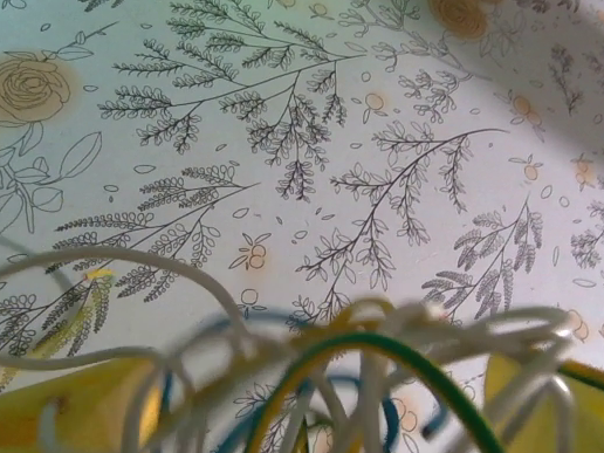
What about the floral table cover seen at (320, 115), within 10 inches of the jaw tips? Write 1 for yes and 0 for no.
1
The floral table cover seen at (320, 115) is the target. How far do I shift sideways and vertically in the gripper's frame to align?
right: 0.1 inches, then up: 0.9 inches
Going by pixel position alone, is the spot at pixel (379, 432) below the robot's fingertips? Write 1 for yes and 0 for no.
1
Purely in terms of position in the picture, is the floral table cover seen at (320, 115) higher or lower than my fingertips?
higher
